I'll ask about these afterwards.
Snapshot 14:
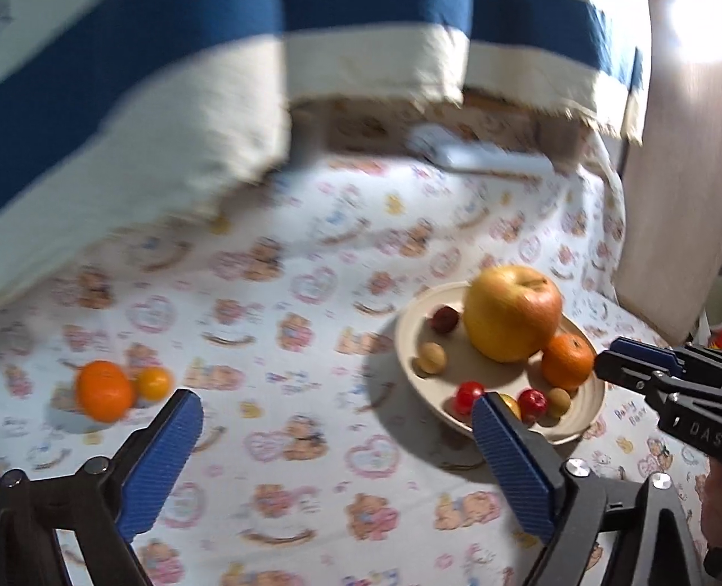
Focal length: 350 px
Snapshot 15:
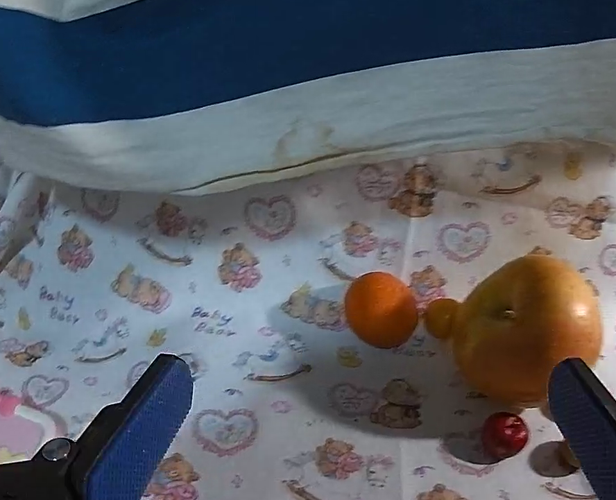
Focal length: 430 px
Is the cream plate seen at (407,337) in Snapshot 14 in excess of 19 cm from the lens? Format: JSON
{"estimate": true}
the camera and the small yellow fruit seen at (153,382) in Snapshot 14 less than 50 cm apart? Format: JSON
{"estimate": true}
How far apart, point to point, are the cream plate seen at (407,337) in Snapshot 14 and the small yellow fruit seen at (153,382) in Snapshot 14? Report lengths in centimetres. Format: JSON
{"estimate_cm": 21.0}
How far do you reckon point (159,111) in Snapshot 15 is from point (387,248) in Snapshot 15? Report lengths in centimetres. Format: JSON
{"estimate_cm": 17.2}
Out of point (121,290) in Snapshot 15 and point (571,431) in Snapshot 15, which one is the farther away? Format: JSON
{"estimate": "point (121,290) in Snapshot 15"}
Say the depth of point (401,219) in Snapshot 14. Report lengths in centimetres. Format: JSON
{"estimate_cm": 27.9}
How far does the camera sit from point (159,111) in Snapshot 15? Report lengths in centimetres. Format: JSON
{"estimate_cm": 19.3}
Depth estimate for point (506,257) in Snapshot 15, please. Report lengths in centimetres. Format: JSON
{"estimate_cm": 28.0}
